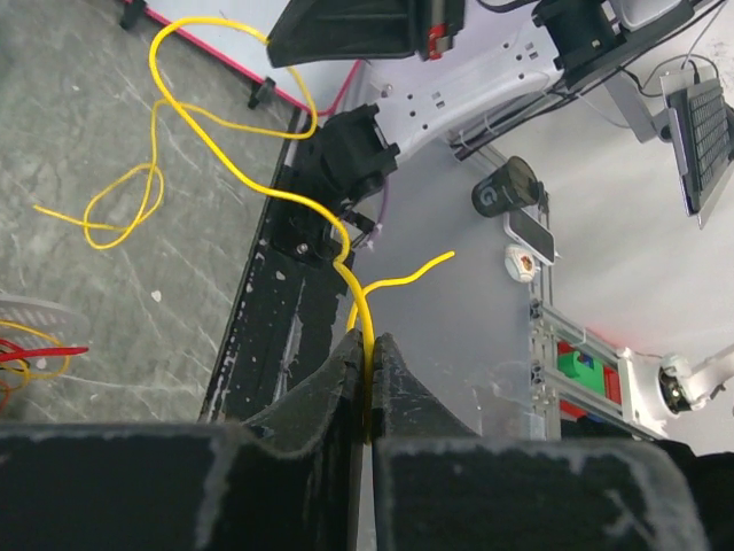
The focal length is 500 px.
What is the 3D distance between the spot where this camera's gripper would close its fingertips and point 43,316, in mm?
214

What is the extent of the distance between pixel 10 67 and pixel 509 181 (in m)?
0.64

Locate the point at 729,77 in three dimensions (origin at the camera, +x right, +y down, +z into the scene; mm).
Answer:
(714, -390, 931)

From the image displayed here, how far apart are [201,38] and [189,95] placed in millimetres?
65

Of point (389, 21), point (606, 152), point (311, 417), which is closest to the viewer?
point (311, 417)

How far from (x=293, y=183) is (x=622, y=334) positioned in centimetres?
204.8

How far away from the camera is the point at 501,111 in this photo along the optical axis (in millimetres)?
795

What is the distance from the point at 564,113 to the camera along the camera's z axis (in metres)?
1.05

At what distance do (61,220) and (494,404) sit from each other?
59.0 centimetres

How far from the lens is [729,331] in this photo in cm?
204.7

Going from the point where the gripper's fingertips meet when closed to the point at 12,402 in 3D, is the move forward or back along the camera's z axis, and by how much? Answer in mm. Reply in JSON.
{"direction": "forward", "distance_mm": 234}

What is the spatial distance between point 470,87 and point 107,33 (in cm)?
38.4

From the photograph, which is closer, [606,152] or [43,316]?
[43,316]

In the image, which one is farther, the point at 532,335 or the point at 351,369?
the point at 532,335

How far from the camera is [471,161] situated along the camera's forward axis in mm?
895

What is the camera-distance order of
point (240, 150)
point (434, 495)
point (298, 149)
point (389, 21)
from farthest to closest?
point (298, 149) → point (240, 150) → point (389, 21) → point (434, 495)

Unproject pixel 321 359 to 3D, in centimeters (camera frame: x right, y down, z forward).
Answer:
(-5.0, 9.5, 55.8)

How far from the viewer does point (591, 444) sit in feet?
0.11

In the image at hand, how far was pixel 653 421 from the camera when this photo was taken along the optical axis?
926 millimetres

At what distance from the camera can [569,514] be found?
3.0 centimetres

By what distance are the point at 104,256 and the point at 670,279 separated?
5.935 ft

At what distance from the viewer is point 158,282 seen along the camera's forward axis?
0.48 metres

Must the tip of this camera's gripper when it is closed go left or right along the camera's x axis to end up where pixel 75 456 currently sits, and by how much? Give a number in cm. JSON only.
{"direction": "left", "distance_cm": 2.1}

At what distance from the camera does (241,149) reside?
0.59 m

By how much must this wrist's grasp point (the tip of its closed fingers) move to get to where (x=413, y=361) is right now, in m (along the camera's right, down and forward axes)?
(0.060, 0.094, 0.503)

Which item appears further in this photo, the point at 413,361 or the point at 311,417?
the point at 413,361

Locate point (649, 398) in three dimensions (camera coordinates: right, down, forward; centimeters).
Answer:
(54.9, 23.9, 92.6)
